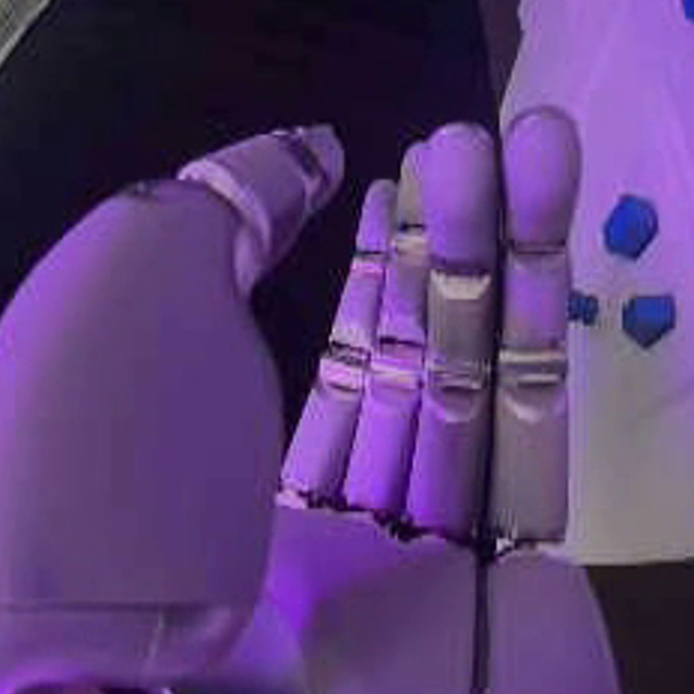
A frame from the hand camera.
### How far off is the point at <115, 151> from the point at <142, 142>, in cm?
They're about 7.0 centimetres apart.

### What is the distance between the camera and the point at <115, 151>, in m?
Depth: 0.769 metres.

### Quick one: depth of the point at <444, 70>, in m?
The point at <444, 70> sits about 0.829 metres away.

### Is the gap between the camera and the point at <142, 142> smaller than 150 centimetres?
yes

